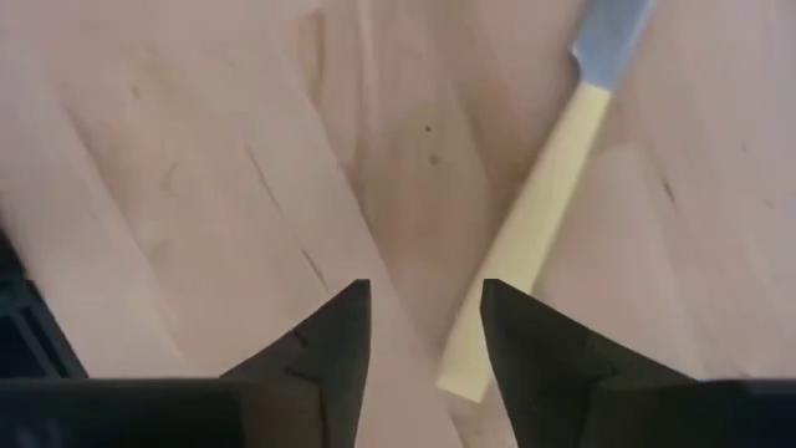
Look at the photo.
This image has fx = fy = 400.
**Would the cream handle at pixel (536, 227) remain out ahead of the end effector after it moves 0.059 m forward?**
no

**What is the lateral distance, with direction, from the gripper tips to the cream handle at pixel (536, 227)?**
38 mm to the right

